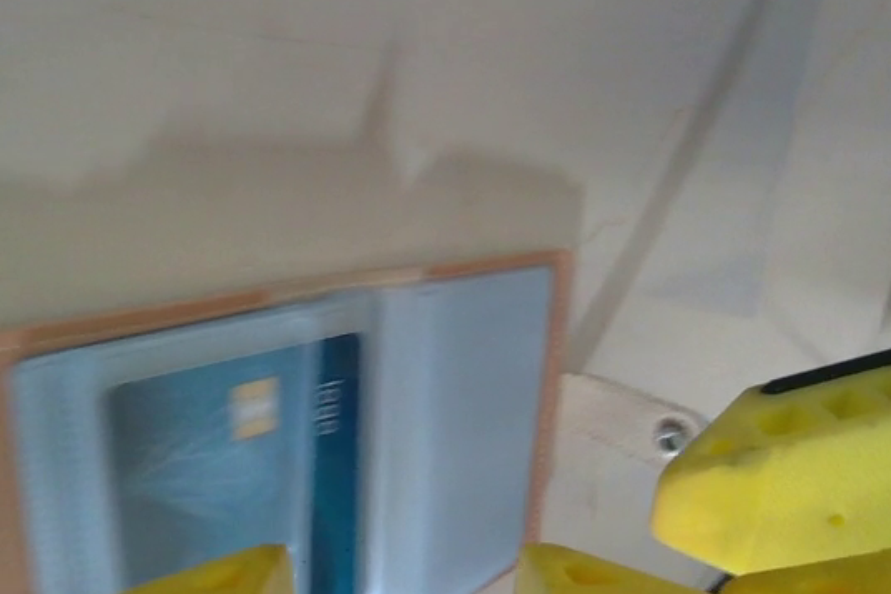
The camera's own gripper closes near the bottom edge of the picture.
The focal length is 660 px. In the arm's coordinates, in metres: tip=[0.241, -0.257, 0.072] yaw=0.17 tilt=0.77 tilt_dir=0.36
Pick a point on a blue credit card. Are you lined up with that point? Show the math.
Blue credit card: pixel (220, 451)
Spot straight below the gripper: (241, 467)
Offset right in the image: about -0.004 m
Offset up in the image: about 0.005 m
Image right, in the arm's axes = (cos(yaw), sin(yaw)) = (cos(0.17), sin(0.17)) = (0.986, 0.169)
Image up, in the arm's axes = (-sin(yaw), cos(yaw)) = (-0.169, 0.986)
Move = offset right * image right + offset up * image up = -0.004 * (0.986, 0.169) + 0.005 * (-0.169, 0.986) = (-0.005, 0.004) m
Target = tip + move = (0.241, -0.257) + (-0.005, 0.004) = (0.236, -0.253) m
Distance to move = sqrt((-0.005)^2 + 0.004^2) = 0.006 m
Lined up (within 0.02 m)? 0.006 < 0.02, so yes
